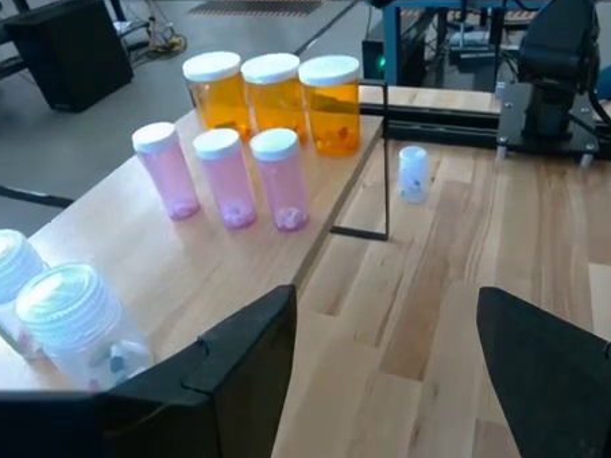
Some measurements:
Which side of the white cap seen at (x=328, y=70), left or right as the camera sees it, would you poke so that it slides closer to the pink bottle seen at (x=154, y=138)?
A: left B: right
B
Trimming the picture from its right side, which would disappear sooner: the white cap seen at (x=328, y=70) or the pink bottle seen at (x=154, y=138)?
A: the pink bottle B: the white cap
B
